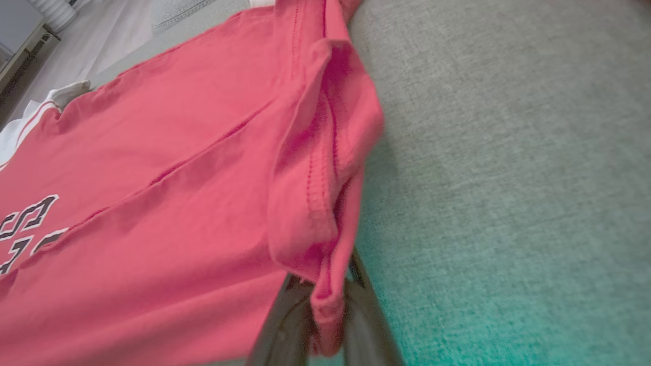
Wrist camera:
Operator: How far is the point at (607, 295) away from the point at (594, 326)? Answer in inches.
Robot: approx. 0.4 in
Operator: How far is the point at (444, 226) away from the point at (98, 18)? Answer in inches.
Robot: approx. 117.4 in
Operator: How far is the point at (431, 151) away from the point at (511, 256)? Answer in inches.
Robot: approx. 1.8 in
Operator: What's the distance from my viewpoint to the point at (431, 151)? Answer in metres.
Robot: approx. 0.114 m
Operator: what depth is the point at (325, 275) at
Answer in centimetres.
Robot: approx. 7.8 cm
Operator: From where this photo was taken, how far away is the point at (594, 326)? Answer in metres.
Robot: approx. 0.074 m
